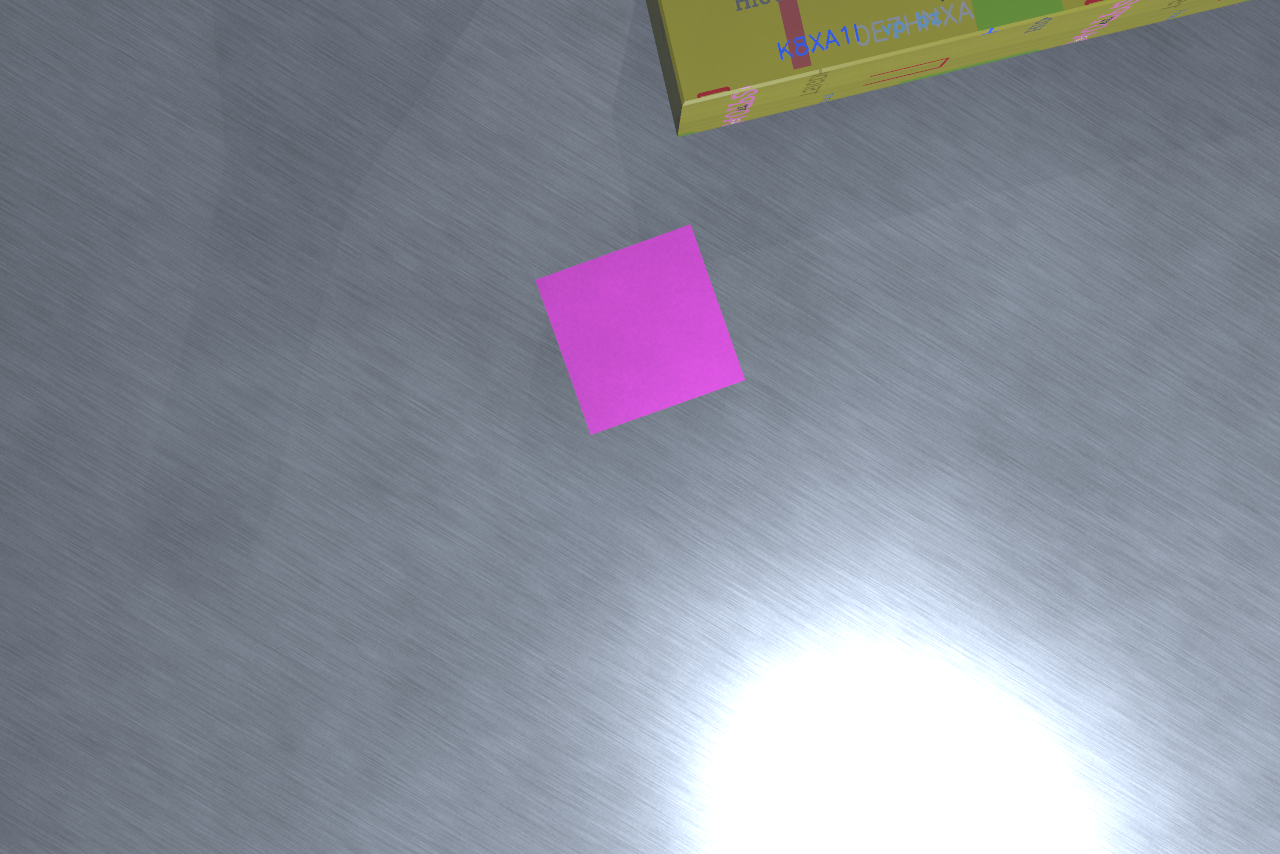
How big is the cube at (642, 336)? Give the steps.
Actual size ≈ 4.1 cm
Opposite edges: (612, 252), (668, 406)
Size in pixels = √((668 − 612)² + (406 − 252)²) = 164 px
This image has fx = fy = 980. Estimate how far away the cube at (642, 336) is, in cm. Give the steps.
Depth = focal length × actual size / size in pixels = 980 × 4.1 / 164 = 24.5 cm
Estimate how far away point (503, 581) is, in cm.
29.3
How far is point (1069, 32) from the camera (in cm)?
27.3
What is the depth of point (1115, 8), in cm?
25.9
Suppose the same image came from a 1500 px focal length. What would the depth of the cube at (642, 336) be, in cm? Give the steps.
Depth = focal length × actual size / size in pixels = 1500 × 4.1 / 164 = 37.5 cm
